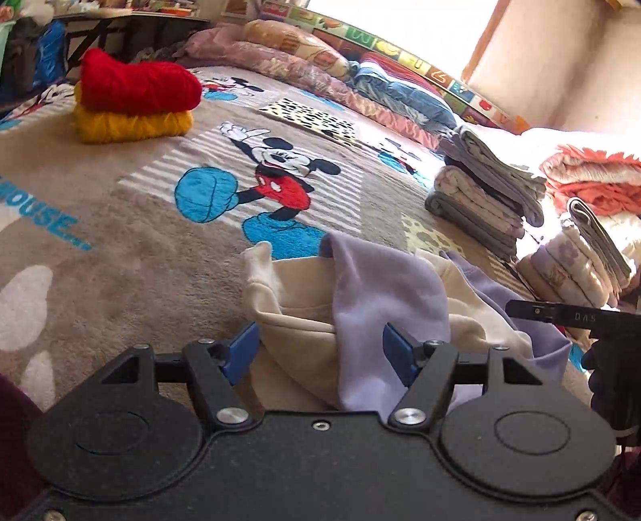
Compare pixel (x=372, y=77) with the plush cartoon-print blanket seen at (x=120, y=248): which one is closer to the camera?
plush cartoon-print blanket seen at (x=120, y=248)
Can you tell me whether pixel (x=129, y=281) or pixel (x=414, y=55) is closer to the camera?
pixel (x=129, y=281)
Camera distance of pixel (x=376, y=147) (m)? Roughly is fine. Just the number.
0.78
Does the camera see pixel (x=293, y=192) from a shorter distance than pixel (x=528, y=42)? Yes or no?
yes
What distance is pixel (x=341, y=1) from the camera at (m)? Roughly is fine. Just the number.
1.22
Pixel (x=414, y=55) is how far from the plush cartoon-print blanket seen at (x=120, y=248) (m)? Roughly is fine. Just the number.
1.75
